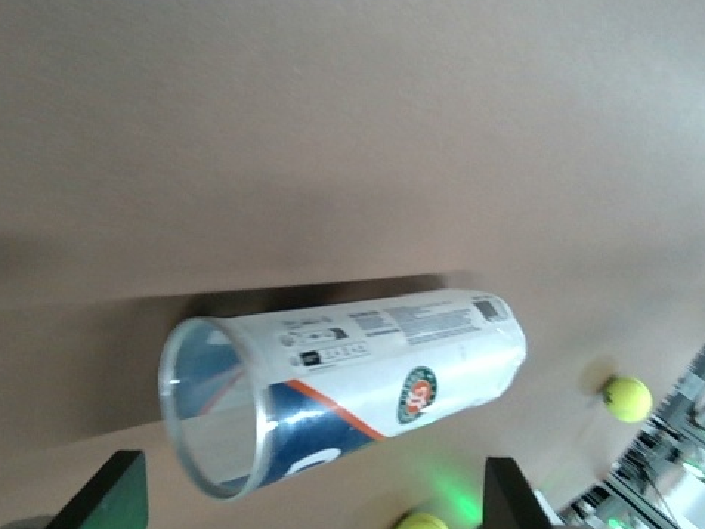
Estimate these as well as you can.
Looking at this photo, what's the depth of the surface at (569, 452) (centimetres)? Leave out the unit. 100.8
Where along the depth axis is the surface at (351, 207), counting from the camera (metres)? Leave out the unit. 0.287
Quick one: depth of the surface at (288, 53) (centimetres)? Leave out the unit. 21.7
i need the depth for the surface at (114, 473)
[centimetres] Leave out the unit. 13.4
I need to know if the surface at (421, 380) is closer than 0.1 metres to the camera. no
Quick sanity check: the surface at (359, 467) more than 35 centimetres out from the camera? yes
